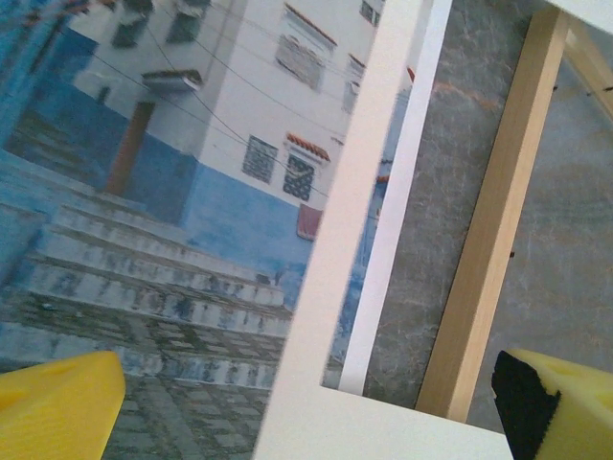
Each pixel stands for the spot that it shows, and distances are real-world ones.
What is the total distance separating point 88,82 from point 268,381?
16.1 centimetres

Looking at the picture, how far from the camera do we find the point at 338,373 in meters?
0.212

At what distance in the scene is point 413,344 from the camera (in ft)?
0.811

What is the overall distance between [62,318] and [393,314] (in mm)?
179

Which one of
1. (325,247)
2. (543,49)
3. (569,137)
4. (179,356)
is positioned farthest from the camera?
(569,137)

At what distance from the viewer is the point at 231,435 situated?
180mm

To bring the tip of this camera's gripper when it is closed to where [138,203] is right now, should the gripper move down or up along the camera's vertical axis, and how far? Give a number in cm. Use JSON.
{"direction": "up", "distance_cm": 4.7}

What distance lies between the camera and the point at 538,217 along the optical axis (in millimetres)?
328

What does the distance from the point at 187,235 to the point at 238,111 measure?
67 mm

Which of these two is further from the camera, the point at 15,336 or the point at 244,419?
the point at 244,419

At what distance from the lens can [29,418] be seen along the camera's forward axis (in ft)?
0.214

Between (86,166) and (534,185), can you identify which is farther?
(534,185)

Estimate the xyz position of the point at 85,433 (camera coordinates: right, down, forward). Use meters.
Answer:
(-0.047, 0.044, 0.081)

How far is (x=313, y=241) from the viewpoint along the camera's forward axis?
20.8cm

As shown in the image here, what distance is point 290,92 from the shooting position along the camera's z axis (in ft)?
0.675

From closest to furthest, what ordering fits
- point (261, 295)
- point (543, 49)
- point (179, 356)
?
point (179, 356)
point (261, 295)
point (543, 49)

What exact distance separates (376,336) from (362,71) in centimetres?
16.4

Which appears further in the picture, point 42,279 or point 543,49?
point 543,49

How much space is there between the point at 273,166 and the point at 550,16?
0.295 metres

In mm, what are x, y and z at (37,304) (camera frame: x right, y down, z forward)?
(-103, 29, 145)

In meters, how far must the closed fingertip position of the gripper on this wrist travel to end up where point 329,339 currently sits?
0.121

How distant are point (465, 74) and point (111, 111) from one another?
0.251 metres

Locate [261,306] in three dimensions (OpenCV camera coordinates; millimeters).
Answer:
(-21, 38, 191)

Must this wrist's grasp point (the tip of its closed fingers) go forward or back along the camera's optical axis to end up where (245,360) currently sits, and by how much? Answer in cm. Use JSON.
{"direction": "forward", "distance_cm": 9.2}

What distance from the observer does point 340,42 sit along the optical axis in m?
0.223

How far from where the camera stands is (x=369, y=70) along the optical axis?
9.20 inches

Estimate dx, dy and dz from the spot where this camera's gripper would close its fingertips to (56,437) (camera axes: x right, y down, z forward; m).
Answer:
(-0.049, 0.005, -0.021)
